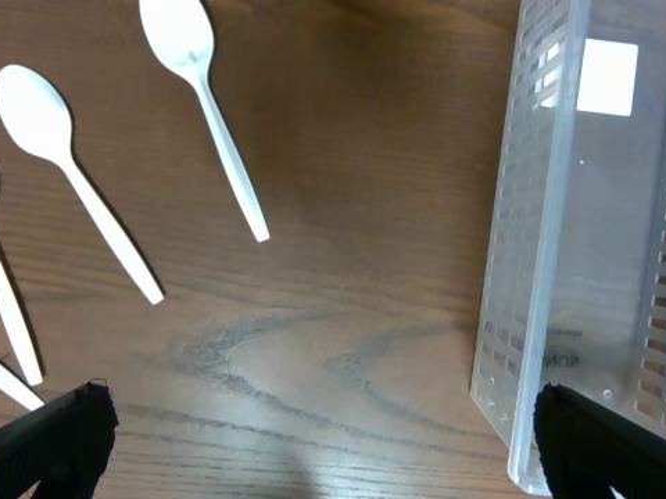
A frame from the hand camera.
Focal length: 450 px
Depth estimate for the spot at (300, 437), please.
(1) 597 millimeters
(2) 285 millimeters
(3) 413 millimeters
2
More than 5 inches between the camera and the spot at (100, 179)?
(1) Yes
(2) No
1
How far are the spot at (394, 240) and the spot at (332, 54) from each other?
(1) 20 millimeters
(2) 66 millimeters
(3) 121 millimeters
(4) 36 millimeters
3
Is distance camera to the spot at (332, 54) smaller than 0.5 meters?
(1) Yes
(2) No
1
